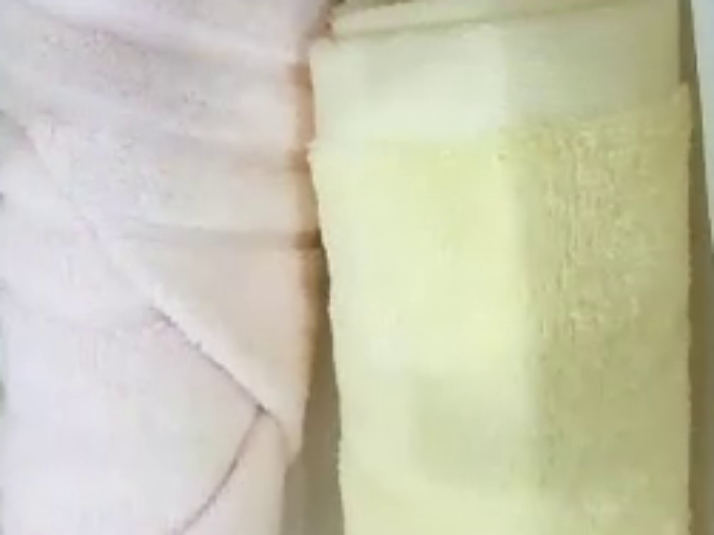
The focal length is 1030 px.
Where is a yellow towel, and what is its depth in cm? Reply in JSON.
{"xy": [504, 103], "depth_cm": 17.3}
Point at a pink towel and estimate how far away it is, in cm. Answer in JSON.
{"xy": [149, 12], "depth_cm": 19.2}
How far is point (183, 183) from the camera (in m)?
0.20
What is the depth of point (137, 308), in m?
0.21
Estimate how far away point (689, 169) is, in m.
0.18
